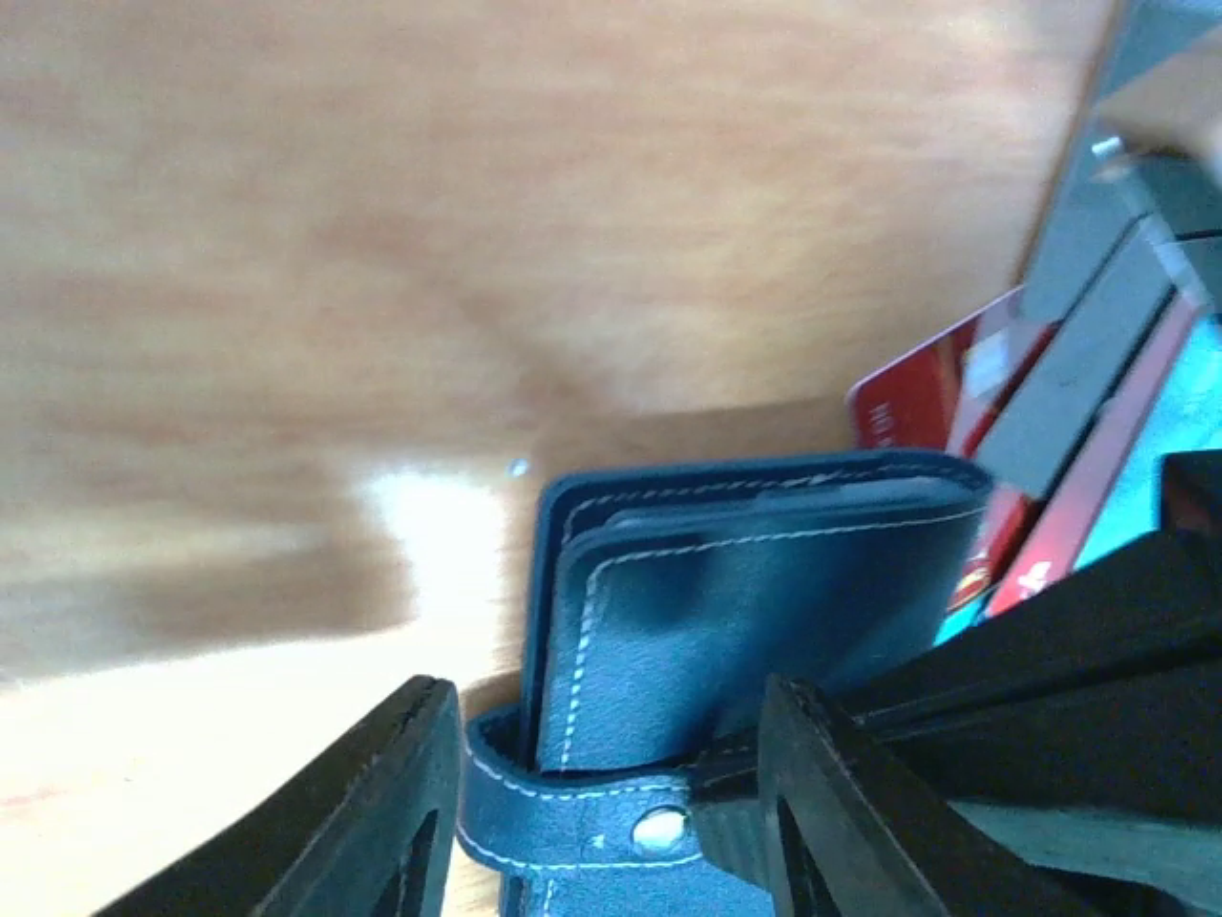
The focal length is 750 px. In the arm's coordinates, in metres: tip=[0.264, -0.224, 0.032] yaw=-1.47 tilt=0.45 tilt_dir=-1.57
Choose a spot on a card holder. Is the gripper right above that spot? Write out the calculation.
Card holder: at (690, 581)
Spot straight below the gripper: (584, 674)
Gap right in the image ~ 0.015 m
Gap up in the image ~ 0.012 m
Image right, in the arm's axes = (cos(yaw), sin(yaw)) = (cos(-1.47), sin(-1.47)) = (0.101, -0.995)
Image up, in the arm's axes = (-sin(yaw), cos(yaw)) = (0.995, 0.101)
Move = gap right * image right + gap up * image up = 0.015 * (0.101, -0.995) + 0.012 * (0.995, 0.101) = (0.013, -0.014) m
Goal = tip + move = (0.264, -0.224) + (0.013, -0.014) = (0.277, -0.238) m
Length of the move = sqrt(0.013**2 + (-0.014)**2) = 0.019 m
Lined up (within 0.02 m)? 0.019 < 0.02, so yes
